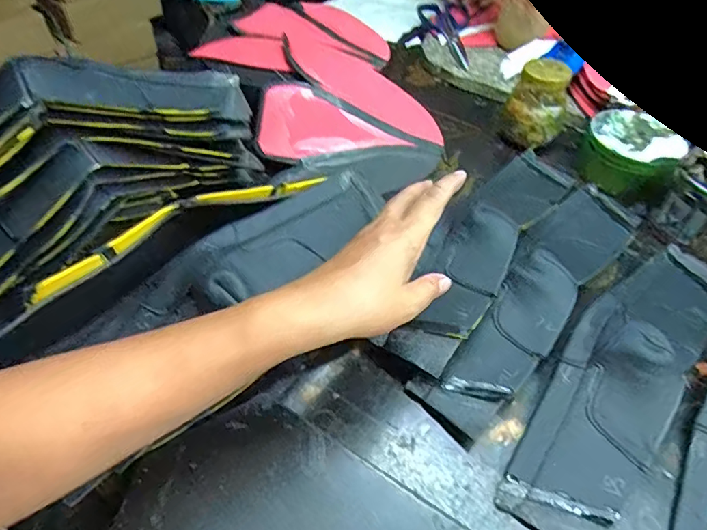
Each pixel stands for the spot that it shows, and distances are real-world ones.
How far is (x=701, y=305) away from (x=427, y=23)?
1.922 ft

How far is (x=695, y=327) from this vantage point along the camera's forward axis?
1.444 feet

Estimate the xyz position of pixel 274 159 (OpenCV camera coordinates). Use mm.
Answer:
(-88, -117, 560)

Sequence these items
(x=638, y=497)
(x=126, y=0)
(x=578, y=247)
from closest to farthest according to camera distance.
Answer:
(x=638, y=497)
(x=578, y=247)
(x=126, y=0)

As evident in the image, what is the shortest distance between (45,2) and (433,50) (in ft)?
2.389

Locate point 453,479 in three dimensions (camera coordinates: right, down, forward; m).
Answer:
(0.072, 0.154, 0.361)

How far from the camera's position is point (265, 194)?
0.448 m

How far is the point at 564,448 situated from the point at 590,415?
0.113ft

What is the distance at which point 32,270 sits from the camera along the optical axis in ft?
1.256

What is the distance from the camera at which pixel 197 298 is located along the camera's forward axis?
36.9 centimetres

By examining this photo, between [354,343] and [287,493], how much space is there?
0.136 m

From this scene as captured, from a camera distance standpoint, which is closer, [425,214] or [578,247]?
[425,214]

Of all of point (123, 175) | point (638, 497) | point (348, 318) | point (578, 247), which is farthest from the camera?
point (578, 247)

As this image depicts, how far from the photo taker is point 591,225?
0.518 meters

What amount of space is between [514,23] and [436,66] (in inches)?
4.56

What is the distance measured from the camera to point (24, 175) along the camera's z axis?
37.1 cm

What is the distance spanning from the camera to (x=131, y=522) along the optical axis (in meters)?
0.316

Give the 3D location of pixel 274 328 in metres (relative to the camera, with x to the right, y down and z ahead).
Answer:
(-0.047, 0.037, 0.297)

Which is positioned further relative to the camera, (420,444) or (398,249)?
(420,444)

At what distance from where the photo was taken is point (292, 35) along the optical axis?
0.604m

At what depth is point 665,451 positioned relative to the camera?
380 millimetres

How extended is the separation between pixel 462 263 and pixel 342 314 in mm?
188

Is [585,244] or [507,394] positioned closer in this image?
[507,394]
